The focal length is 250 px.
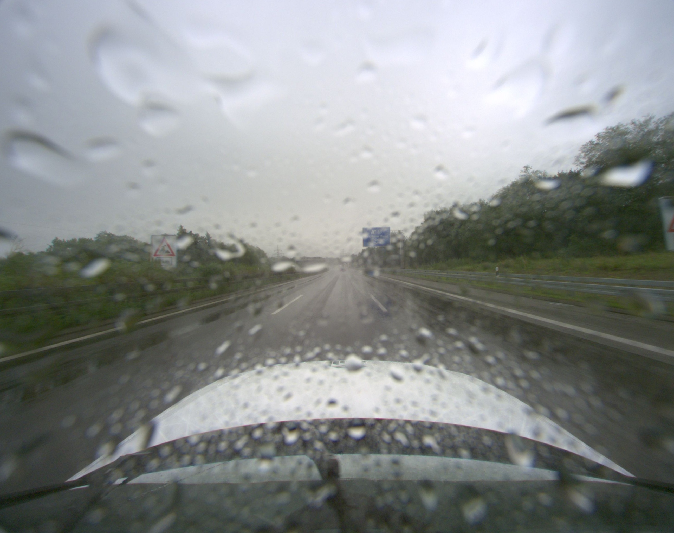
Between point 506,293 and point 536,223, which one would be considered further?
point 536,223

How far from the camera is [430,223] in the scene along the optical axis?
57.6m

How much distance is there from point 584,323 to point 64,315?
13.5 meters

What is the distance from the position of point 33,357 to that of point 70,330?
0.82 meters

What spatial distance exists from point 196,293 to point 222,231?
133 inches

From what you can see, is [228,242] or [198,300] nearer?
[198,300]

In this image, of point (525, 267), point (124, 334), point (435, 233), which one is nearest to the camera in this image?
point (124, 334)

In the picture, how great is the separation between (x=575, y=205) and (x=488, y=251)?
10.7 m

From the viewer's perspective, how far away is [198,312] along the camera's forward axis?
12.7 m

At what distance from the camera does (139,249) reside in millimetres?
11967

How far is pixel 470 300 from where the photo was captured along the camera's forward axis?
34.9ft

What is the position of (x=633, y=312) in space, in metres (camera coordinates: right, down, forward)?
(8.27, 1.34, 7.15)

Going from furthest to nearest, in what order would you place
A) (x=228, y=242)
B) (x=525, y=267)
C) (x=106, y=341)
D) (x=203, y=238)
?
(x=525, y=267) > (x=228, y=242) > (x=203, y=238) > (x=106, y=341)

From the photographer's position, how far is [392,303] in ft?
163

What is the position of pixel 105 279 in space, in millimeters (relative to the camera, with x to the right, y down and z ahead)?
(-8016, 492, 8546)

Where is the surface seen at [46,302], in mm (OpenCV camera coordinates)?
(-7793, 982, 6667)

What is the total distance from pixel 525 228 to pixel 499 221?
2.93m

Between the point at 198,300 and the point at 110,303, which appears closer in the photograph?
the point at 110,303

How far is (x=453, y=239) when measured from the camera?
50.0 metres

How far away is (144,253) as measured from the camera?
12.0 m

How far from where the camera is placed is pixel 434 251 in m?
55.0

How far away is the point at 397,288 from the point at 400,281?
4.66 ft

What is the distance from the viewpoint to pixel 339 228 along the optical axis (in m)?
49.7
